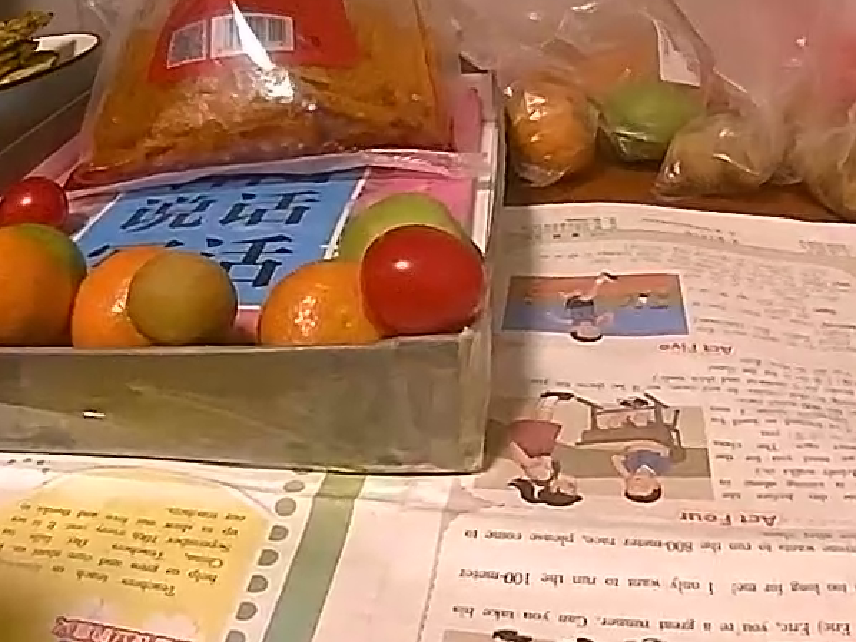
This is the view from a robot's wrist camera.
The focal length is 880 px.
Prompt: If this photo were flipped top to bottom, would the orange near [0, 292] appear to the left or right of the small red tomato near [421, 279]?
Response: left

Prompt: Reading this photo right to left, which comes first, the small red tomato near [421, 279] or the orange near [0, 292]?
Response: the small red tomato

